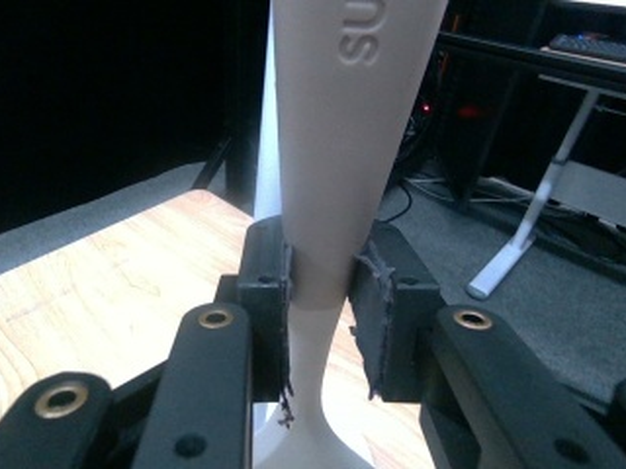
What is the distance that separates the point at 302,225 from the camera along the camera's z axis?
83 mm

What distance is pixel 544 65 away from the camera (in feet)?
2.850

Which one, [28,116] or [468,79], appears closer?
[28,116]

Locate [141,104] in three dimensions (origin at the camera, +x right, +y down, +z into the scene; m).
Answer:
(-0.575, -0.437, 1.381)

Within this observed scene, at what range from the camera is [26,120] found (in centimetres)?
113.0

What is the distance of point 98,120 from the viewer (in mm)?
1293

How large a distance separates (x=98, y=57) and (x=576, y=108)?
1.699 metres

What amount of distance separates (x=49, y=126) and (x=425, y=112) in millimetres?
1470

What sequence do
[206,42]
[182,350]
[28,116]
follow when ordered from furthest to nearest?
[206,42] → [28,116] → [182,350]

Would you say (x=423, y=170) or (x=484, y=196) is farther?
(x=423, y=170)

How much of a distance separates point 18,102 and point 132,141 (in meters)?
0.374

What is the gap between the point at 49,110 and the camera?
3.828 ft

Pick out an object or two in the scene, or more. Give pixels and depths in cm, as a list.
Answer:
- handle [353,126]: 6.7 cm

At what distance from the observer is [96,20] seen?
1.155 meters

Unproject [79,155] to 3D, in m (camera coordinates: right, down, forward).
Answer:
(-0.747, -0.254, 1.296)

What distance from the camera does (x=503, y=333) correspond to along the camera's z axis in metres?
0.069

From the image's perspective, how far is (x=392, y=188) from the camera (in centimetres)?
191.2

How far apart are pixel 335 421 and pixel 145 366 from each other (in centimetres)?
19.3
